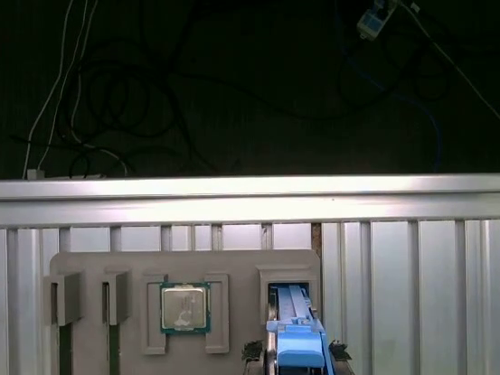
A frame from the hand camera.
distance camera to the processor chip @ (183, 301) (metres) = 0.265
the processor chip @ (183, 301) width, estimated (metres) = 0.035
